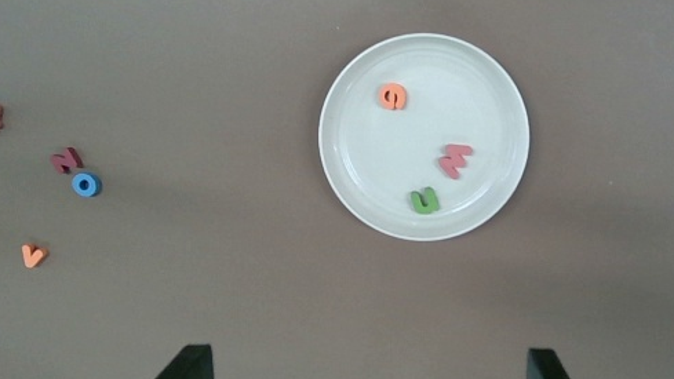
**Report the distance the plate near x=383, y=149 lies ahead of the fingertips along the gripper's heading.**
36.8 centimeters

